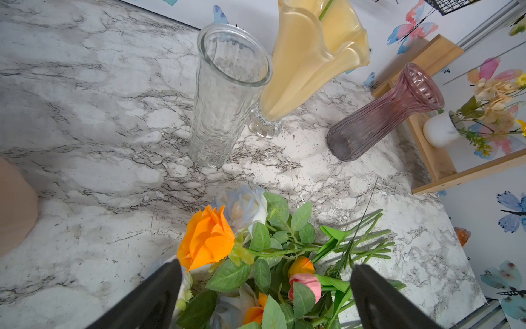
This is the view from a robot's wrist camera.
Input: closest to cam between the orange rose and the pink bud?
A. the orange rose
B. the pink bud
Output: A
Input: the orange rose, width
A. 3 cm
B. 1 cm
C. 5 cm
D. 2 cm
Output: C
